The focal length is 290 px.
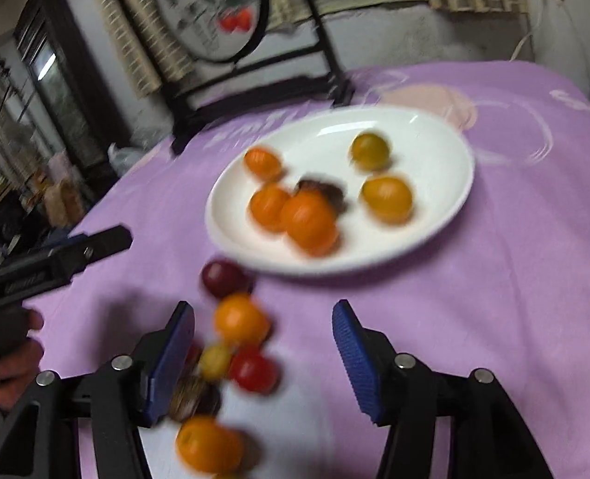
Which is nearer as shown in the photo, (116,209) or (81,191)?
(116,209)

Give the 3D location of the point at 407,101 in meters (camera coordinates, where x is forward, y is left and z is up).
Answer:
(0.344, -0.163, 0.190)

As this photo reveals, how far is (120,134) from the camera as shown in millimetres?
1319

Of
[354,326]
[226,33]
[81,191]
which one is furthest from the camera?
[81,191]

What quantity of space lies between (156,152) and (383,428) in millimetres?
627

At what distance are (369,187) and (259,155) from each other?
0.449 feet

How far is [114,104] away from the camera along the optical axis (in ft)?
4.06

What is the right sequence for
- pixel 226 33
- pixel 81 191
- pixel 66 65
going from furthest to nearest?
pixel 81 191, pixel 66 65, pixel 226 33

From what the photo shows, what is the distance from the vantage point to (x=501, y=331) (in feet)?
0.43

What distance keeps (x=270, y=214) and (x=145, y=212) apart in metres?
0.25

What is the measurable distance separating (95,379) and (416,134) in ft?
1.07

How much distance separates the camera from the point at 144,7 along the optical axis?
74.9 cm

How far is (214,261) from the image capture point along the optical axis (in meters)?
0.21

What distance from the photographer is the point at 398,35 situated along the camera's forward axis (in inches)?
29.99

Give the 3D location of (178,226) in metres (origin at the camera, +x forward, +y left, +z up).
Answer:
(0.322, 0.140, 0.015)

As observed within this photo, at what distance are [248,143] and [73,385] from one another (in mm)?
395

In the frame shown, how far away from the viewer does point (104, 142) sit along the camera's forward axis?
1.24 meters

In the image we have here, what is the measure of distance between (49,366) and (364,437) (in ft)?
1.12

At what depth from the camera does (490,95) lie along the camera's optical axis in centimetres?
28.8

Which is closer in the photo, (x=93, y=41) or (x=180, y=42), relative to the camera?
(x=180, y=42)

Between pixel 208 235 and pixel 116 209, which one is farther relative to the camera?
pixel 116 209

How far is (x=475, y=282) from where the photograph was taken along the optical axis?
16.1 centimetres

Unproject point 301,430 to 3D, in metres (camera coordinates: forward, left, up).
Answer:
(0.136, -0.007, -0.109)
